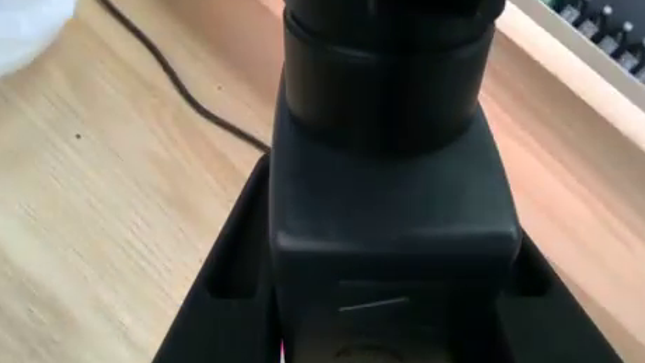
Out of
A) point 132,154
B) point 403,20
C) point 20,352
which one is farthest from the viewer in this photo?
point 132,154

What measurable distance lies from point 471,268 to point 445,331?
0.016 metres

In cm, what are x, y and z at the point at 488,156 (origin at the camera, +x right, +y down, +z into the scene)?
(2.8, -0.4, 7.7)

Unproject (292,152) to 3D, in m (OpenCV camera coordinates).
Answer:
(-0.005, -0.005, 0.077)

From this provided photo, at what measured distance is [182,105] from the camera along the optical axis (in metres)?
0.347

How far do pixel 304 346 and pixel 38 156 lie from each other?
231mm

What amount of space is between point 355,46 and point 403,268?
33 mm

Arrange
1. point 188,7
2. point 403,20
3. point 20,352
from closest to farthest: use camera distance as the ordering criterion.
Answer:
point 403,20, point 20,352, point 188,7

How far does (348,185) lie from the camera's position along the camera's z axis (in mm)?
73

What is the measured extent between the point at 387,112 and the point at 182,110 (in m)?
0.300

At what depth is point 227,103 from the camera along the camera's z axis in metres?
0.383

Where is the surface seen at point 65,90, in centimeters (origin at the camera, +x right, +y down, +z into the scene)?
(-16.3, -5.8, 29.1)

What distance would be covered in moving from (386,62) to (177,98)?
311mm

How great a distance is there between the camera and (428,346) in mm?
83

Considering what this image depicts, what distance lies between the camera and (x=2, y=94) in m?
0.262

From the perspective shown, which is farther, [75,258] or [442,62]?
[75,258]

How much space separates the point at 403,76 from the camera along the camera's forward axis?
66mm

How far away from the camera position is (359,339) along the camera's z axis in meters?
0.081

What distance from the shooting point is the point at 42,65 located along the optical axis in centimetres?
29.4

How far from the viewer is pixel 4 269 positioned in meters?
0.207

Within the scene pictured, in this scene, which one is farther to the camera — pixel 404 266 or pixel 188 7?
pixel 188 7
